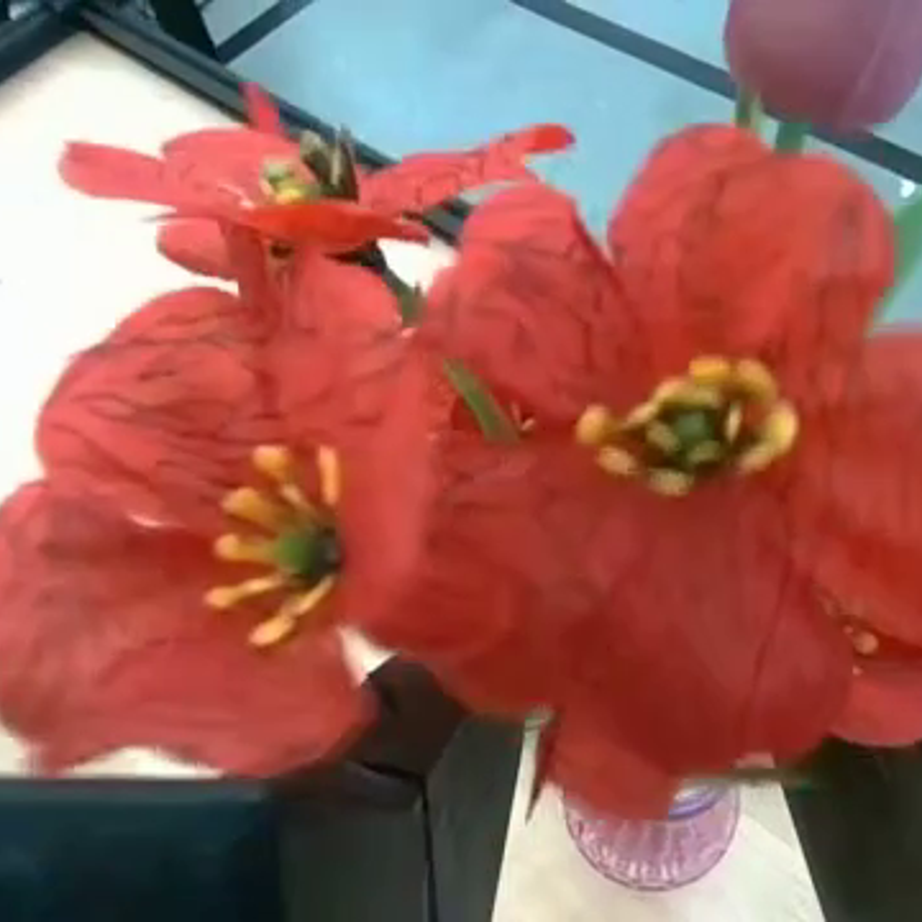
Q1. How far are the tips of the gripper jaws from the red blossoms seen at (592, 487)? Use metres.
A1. Estimated at 0.046 metres.

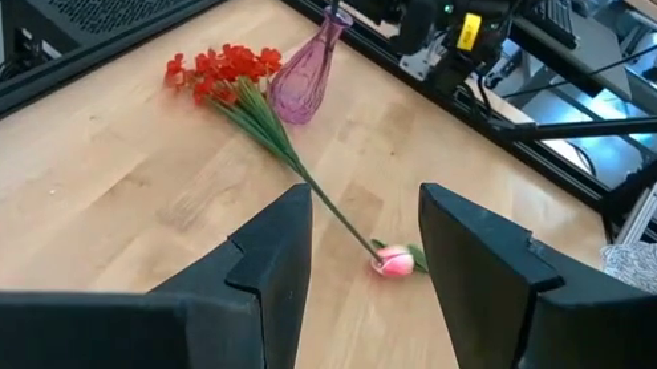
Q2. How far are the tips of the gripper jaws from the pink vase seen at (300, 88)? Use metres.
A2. Estimated at 0.438 metres.

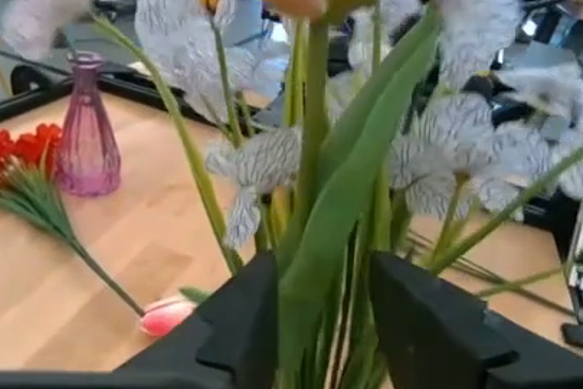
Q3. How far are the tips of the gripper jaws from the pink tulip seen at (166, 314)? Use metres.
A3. Estimated at 0.274 metres.

